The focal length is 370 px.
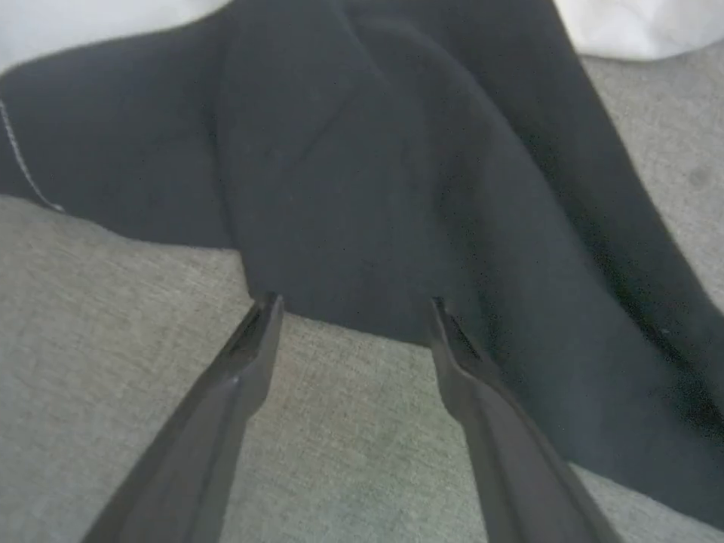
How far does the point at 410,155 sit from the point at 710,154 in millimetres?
123

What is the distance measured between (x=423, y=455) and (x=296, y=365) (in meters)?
0.05

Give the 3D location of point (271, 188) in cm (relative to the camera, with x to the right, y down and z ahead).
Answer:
(-2.8, -2.6, 11.5)

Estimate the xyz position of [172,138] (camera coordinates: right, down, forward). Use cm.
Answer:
(-5.8, -4.1, 11.1)

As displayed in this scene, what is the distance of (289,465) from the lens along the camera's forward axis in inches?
4.28

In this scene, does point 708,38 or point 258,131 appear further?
point 708,38

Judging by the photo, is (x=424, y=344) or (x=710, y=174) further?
(x=710, y=174)

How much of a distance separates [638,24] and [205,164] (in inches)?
6.69

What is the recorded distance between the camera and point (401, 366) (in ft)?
0.38

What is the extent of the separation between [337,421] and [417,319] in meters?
0.04

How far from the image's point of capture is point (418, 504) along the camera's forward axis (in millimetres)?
112

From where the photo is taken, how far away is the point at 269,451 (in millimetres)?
108

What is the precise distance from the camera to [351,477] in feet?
0.36

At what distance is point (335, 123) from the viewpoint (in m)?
0.12

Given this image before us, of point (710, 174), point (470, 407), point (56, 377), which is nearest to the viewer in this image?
point (470, 407)

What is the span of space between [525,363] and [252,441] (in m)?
0.08

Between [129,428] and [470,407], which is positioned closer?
[470,407]

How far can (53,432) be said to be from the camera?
0.10 m

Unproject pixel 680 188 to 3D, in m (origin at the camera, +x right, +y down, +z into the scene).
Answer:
(0.119, -0.031, 0.143)

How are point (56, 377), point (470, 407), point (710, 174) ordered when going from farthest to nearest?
point (710, 174), point (56, 377), point (470, 407)

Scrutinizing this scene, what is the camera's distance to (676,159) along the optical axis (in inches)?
5.70

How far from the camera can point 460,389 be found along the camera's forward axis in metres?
0.08

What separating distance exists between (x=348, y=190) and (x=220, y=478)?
85mm
